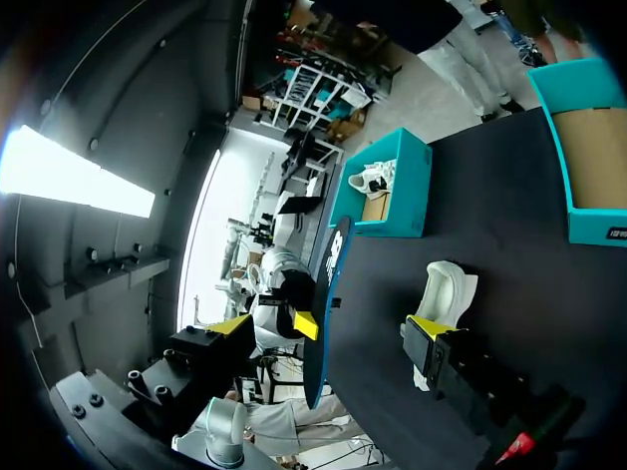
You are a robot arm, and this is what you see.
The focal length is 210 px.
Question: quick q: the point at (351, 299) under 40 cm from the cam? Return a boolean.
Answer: False

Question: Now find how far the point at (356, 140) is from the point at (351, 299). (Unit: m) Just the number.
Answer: 3.147

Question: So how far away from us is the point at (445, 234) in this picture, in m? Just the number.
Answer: 0.455

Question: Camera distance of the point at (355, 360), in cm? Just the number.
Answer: 63.8

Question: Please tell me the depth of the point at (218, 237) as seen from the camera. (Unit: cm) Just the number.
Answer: 443.2

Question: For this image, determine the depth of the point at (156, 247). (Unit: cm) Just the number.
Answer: 392.7

